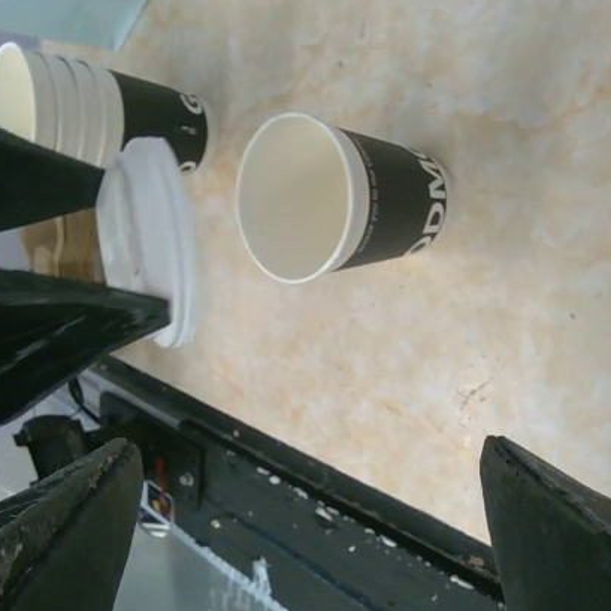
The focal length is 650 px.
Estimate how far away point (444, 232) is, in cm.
40.5
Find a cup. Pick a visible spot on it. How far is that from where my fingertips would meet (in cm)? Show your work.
Where the fingertips would meet: pixel (310, 449), depth ≈ 14.9 cm
Cup: pixel (372, 220), depth ≈ 32.9 cm
Ahead = object depth − fingertip depth = 32.9 − 14.9 = 18.0 cm
Right of the fingertips ≈ 2.7 cm
Down from the fingertips ≈ -9.1 cm
Straight-line distance = √(ahead² + right² + down²) = √(18.0² + 2.7² + (-9.1)²) = 20.3 cm
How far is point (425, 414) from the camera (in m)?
0.436
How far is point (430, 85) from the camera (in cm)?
39.4
